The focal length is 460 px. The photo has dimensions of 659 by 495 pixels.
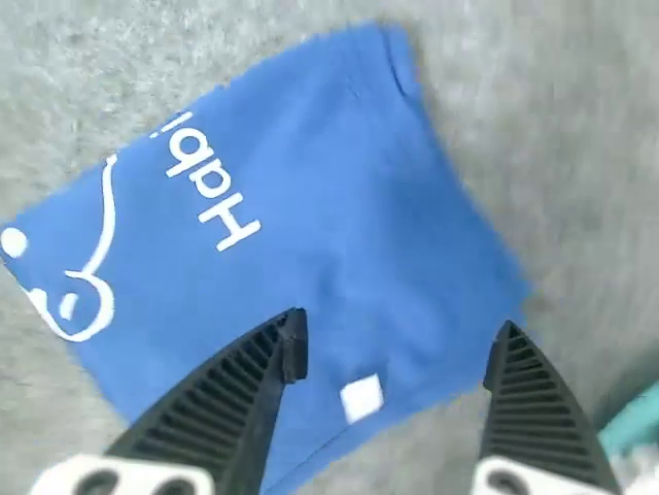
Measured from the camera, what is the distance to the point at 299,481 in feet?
0.727

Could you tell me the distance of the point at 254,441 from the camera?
0.304ft

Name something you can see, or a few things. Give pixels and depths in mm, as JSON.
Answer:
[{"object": "blue shirt", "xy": [310, 186], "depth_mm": 202}, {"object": "small white tag", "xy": [360, 396], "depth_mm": 216}]

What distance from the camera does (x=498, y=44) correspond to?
0.653 ft

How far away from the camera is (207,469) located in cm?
7.8

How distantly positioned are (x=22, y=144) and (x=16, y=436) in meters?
0.132

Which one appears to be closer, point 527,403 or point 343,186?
point 527,403

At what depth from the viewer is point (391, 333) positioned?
0.699 ft

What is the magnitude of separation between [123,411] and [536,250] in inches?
7.94

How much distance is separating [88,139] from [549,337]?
0.727 feet

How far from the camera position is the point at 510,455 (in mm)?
82

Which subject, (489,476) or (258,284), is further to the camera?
(258,284)

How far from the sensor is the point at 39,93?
0.192 meters

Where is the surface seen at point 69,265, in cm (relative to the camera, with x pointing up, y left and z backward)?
(-0.7, 11.6, -20.0)

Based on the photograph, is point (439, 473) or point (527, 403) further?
point (439, 473)

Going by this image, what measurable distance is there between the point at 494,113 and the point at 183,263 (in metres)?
0.150

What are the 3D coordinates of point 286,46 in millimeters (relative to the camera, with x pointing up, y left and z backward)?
(84, 22, -195)

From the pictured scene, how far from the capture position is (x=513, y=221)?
0.208 metres
